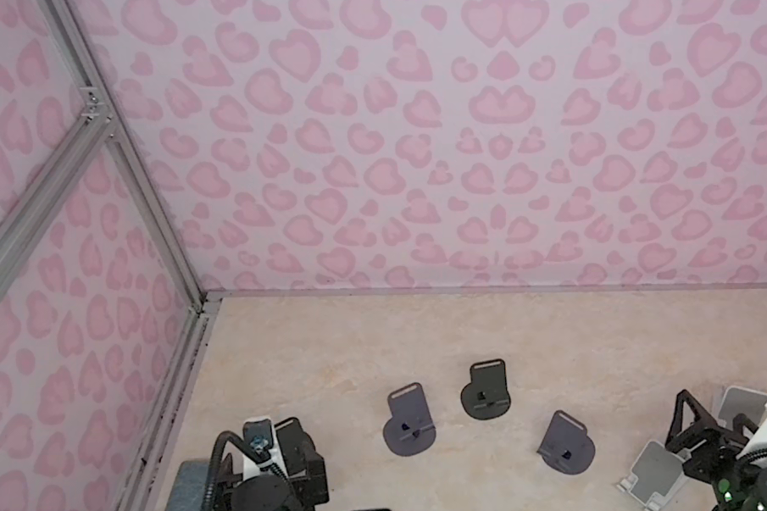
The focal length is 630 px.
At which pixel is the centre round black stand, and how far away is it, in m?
(486, 396), 1.023 m
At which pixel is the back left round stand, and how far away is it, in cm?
(410, 430), 97.6 cm
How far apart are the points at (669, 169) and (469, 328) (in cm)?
44.1
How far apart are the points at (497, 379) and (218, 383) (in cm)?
49.2
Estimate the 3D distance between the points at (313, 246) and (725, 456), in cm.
80.2
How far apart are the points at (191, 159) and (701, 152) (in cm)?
83.5
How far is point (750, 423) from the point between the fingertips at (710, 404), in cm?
5.4
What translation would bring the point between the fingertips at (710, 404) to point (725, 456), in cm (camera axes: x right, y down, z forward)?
-1.9, 4.9, -9.1
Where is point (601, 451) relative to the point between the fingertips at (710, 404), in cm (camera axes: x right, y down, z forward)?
-9.1, 9.5, 21.9
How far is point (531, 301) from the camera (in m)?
1.219
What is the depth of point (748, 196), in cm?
111.6
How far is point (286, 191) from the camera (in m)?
1.092
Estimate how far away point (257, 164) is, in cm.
104.5
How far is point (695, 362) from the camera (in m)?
1.133
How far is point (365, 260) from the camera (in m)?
1.202
